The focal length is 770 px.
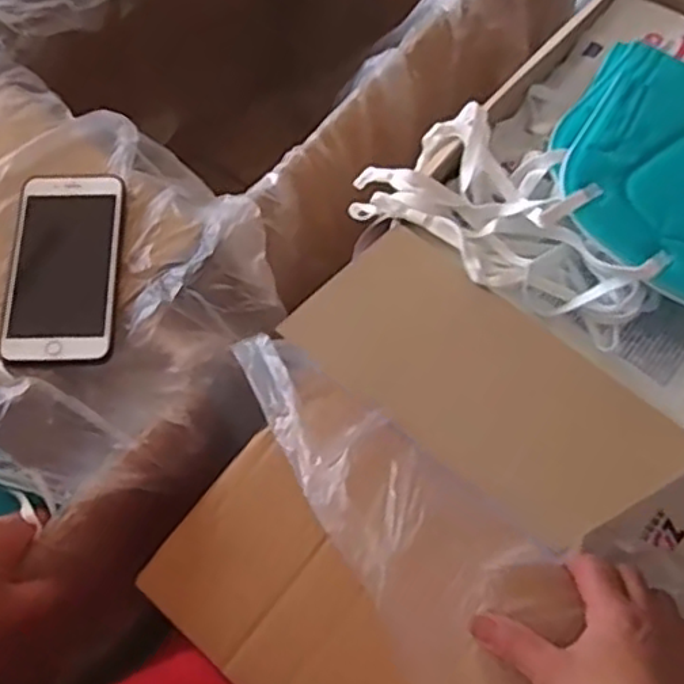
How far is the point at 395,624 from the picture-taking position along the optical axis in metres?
0.501

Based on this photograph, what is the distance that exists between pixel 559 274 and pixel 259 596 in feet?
0.932

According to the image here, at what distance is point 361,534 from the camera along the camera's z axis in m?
0.432

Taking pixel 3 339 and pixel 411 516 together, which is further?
pixel 3 339

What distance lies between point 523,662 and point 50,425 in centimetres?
32.9

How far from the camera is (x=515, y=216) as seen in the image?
16.40 inches

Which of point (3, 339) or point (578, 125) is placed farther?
point (3, 339)

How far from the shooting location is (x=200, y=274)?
0.552 metres

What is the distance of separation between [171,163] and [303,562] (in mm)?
364

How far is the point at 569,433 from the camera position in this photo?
461mm

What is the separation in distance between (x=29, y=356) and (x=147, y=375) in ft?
0.272

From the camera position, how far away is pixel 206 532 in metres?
0.530

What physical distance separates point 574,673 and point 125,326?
35.9cm

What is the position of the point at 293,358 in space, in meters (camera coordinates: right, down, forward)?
(-0.038, 0.012, 0.565)

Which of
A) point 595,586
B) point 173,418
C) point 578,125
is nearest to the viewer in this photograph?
point 578,125

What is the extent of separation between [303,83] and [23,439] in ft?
2.912

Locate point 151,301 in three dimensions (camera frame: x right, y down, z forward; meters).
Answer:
(-0.139, -0.029, 0.541)

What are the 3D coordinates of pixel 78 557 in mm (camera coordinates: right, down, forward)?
(-180, 145, 509)

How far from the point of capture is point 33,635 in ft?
1.654

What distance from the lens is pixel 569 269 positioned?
424 mm

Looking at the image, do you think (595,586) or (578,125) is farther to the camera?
(595,586)

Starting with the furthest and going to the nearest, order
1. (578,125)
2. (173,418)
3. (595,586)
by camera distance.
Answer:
(173,418) > (595,586) > (578,125)

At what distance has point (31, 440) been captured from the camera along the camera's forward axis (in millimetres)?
496
